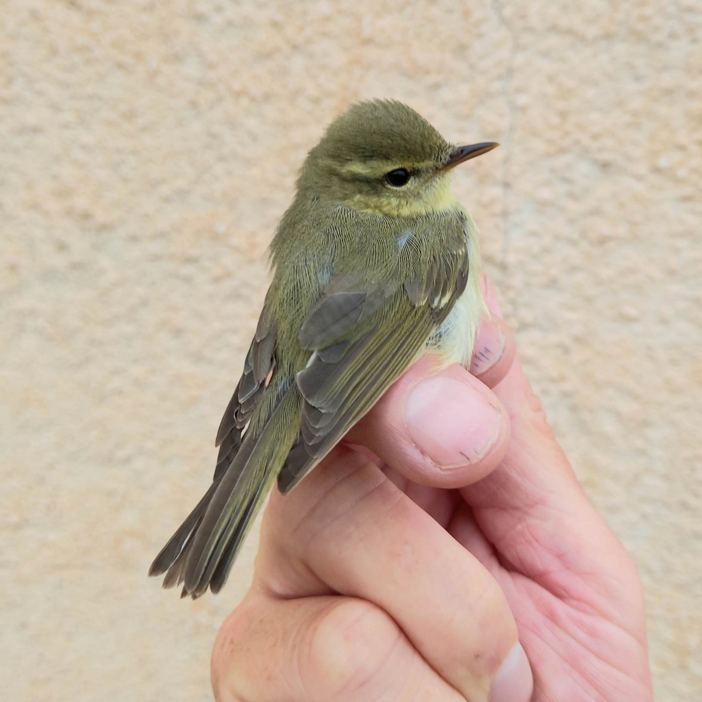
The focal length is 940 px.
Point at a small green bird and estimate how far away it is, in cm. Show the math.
Position in the image: (338, 318)
Opposite edges: (191, 595), (436, 132)
Apparent size = sqrt((436 - 191)^2 + (595 - 132)^2) = 524 px
True size: about 9.4 cm
Depth = focal length * true size / apparent size = 940 * 9.4 / 524 = 16.9 cm
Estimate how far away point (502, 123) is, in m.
0.224
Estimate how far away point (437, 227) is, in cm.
17.9
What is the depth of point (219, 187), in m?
0.225
